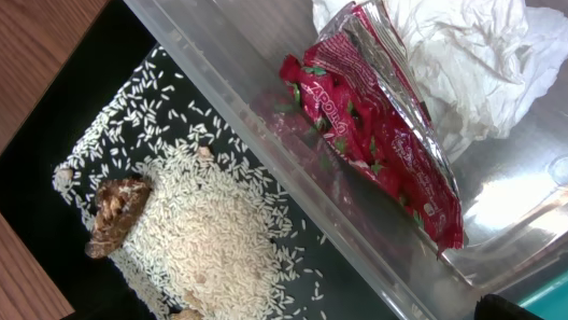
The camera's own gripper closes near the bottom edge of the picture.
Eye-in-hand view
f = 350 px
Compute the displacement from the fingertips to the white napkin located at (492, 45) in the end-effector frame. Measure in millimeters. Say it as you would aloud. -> Right by eighty-six millimetres / up by fifty-nine millimetres / forward by one hundred five millimetres.
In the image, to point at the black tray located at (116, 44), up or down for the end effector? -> Up.
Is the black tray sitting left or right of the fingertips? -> Left.
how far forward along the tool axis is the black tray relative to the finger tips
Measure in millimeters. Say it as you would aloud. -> One hundred seventy-three millimetres.
